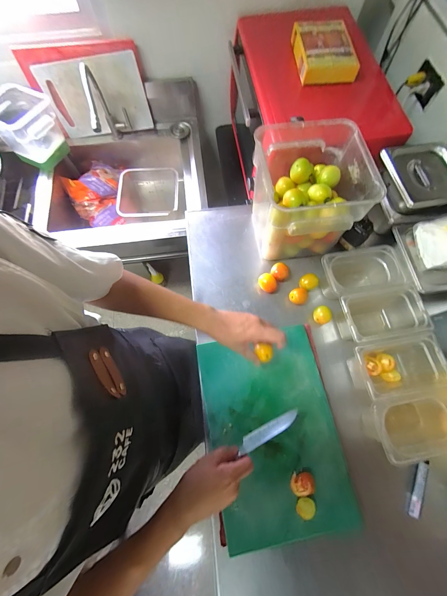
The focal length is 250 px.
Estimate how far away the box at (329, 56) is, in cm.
67.0
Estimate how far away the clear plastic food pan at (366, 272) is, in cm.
60.1
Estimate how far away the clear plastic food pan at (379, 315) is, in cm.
56.5
